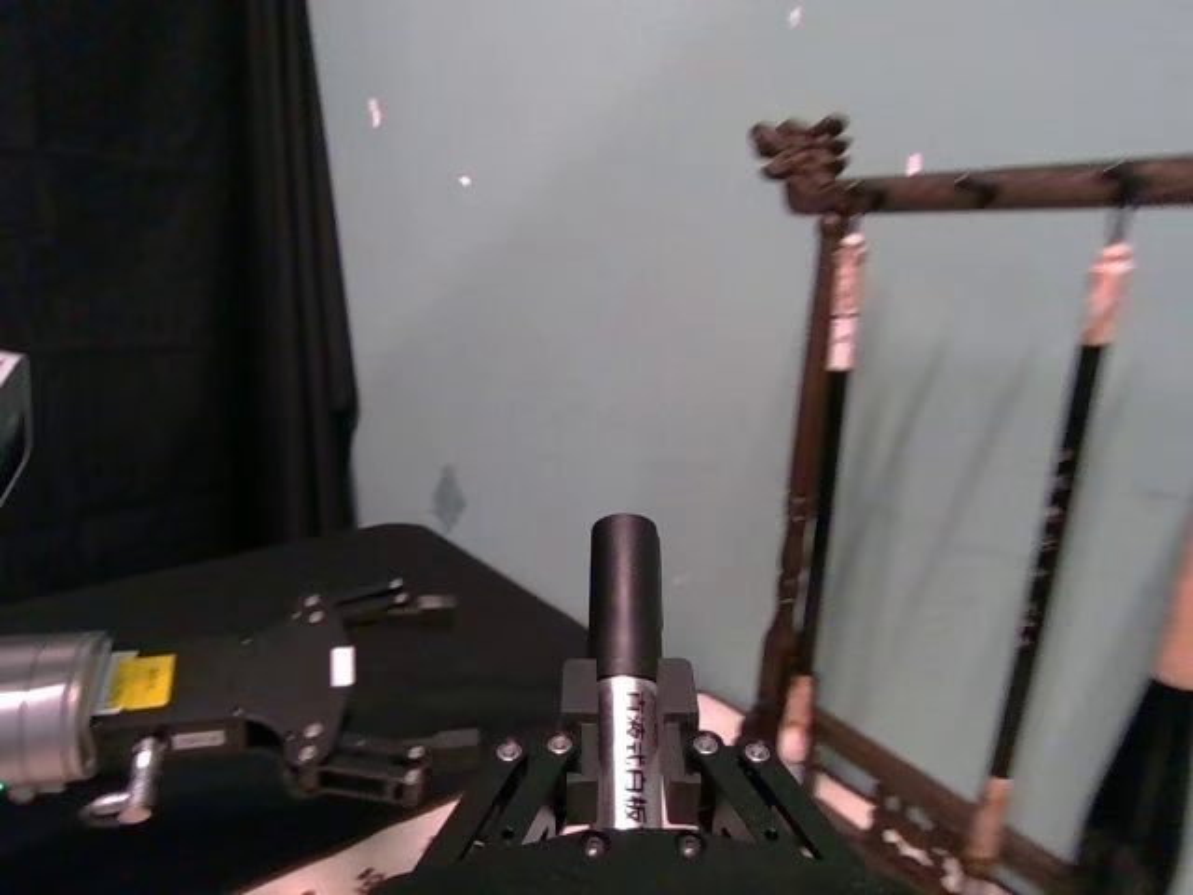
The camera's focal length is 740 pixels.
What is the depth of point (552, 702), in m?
0.521
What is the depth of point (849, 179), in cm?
28.5
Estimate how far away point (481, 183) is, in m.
0.663
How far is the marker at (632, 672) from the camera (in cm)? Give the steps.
Actual span ≈ 1.3 cm
Edge pixels: (597, 672), (657, 672)
Apparent span = 657 − 597 = 60 px
Distance from the camera = focal length × actual span ÷ apparent span = 740 × 1.3 ÷ 60 = 16.0 cm
